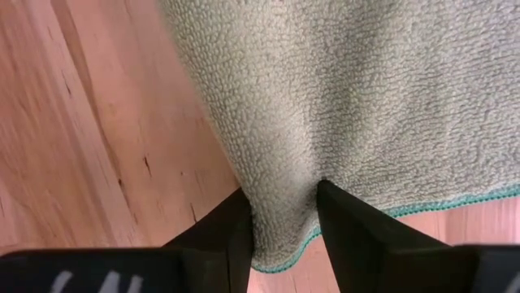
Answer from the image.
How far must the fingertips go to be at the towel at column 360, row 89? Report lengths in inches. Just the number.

1.9

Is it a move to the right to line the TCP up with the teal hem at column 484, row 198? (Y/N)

Y

